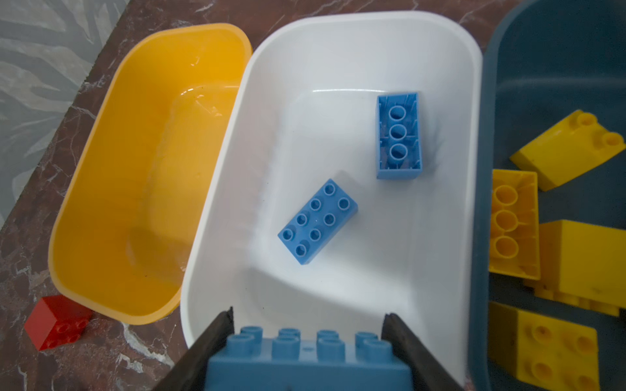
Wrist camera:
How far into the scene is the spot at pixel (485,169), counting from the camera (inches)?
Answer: around 4.5 in
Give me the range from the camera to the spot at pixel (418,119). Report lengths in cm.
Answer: around 17.3 cm
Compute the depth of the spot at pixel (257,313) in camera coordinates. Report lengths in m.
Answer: around 0.190 m
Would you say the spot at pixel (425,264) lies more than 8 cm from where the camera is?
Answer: yes
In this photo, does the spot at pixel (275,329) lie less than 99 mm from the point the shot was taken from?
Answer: no
